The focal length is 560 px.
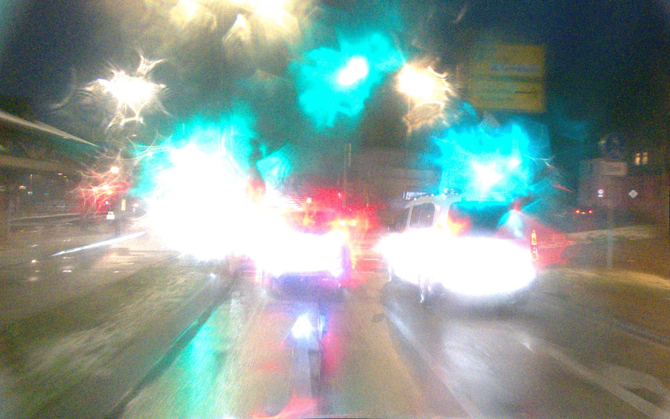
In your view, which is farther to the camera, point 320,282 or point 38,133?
point 38,133

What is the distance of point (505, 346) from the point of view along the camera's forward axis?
8.34m

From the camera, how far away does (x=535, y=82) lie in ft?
55.1

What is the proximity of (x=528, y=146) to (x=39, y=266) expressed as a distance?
79.0 feet

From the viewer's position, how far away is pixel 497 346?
7850mm

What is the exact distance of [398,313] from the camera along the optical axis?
8.55m

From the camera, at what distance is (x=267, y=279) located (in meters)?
10.1

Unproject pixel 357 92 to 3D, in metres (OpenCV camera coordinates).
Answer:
(0.52, -3.25, 16.92)

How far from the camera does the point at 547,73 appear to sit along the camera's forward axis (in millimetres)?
16816

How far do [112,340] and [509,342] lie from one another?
17.5ft

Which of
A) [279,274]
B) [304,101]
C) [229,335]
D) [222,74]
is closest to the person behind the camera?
[229,335]

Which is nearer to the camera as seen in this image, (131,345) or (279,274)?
(131,345)

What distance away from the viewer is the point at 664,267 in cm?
1408

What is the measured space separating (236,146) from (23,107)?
1124 centimetres

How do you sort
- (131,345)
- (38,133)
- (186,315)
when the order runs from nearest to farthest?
(131,345) → (186,315) → (38,133)

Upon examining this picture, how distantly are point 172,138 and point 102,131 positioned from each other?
381 cm

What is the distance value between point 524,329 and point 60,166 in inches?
931

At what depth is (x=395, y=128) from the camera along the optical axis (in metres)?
65.8

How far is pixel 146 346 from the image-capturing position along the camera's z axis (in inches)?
231

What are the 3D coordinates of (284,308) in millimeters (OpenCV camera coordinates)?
(-998, 1729, 10010)

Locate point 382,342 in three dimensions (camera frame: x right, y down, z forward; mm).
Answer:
(517, 1597, 6917)

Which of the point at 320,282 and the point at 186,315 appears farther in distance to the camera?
the point at 320,282

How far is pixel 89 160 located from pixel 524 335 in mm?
33260
